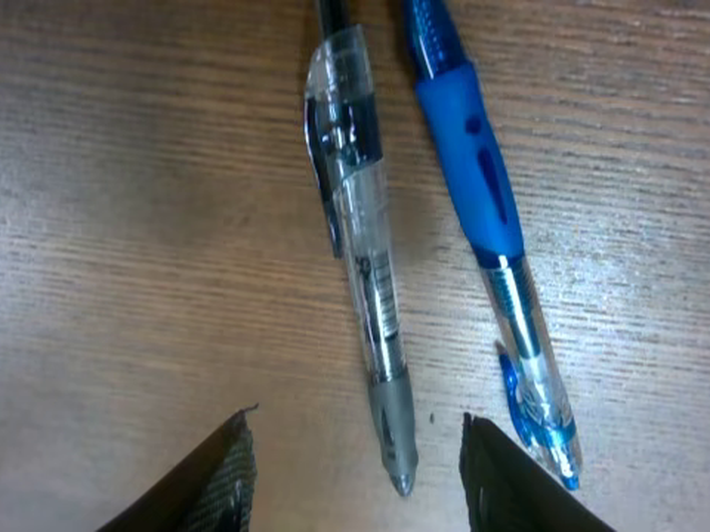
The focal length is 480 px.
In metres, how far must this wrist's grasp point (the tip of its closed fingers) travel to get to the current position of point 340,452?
0.064

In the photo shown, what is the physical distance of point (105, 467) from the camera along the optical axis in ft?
0.554

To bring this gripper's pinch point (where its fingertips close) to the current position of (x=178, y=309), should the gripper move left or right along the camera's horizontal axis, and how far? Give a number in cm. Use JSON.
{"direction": "left", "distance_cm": 4.8}

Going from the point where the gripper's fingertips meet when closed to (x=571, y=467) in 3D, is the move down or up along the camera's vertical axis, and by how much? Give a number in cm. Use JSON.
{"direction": "down", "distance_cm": 2.3}

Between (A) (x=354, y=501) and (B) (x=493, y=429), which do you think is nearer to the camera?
(B) (x=493, y=429)

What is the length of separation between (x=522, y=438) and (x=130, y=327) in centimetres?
11.5

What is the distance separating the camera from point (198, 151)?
10.4 centimetres

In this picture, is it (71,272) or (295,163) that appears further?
(71,272)

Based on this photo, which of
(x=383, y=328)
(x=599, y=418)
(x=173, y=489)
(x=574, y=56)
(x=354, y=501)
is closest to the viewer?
(x=173, y=489)

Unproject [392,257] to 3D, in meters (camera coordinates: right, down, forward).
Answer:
(0.009, -0.002, 0.114)

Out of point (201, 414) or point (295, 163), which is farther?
point (201, 414)

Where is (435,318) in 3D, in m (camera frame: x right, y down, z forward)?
(0.021, 0.013, 0.122)

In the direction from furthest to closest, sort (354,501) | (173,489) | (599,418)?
(354,501) > (599,418) > (173,489)

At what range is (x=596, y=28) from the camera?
3.35 inches

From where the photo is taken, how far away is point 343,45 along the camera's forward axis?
8.3cm

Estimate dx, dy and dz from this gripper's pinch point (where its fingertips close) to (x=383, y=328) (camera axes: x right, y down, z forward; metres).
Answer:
(0.006, -0.020, 0.018)

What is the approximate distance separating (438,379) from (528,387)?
0.024 metres

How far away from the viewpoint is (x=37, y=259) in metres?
0.124

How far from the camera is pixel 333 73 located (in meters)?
0.085

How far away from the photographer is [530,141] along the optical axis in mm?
97

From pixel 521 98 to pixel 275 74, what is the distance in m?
0.048

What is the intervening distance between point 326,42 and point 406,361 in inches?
3.25

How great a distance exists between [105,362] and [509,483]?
120 millimetres

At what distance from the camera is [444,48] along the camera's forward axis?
8.1 centimetres

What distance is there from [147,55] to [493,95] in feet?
0.225

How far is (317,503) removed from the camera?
0.553ft

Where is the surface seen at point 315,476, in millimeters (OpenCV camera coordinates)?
(-13, 71, 161)
